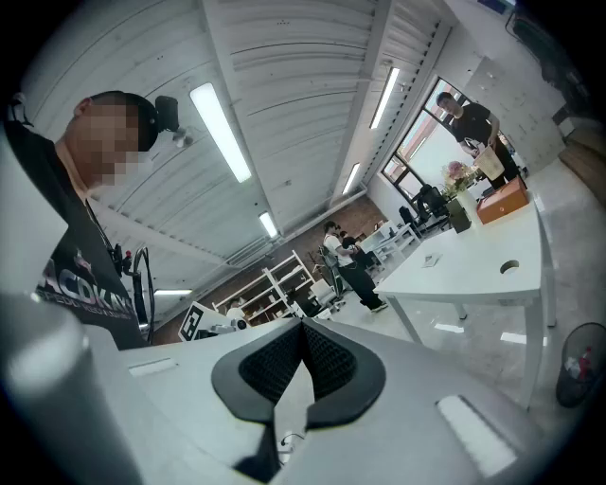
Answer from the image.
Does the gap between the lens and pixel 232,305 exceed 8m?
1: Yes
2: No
2
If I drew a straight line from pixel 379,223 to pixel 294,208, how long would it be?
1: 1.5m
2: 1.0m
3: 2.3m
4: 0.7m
3
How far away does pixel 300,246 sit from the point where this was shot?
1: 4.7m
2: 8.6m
1
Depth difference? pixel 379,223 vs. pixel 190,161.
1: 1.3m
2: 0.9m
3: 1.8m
1
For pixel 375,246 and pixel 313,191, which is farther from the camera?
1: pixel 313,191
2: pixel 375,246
1
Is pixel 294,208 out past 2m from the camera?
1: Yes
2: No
1
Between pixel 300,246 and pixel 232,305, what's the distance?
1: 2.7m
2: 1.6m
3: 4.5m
1
